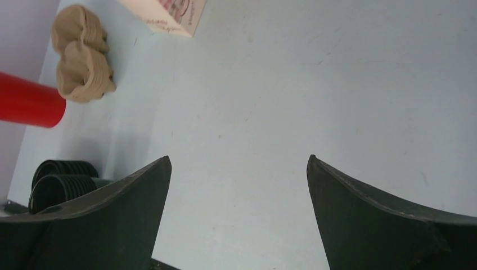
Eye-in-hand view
fingertips → the cups near (59, 180) - 14.5 inches.
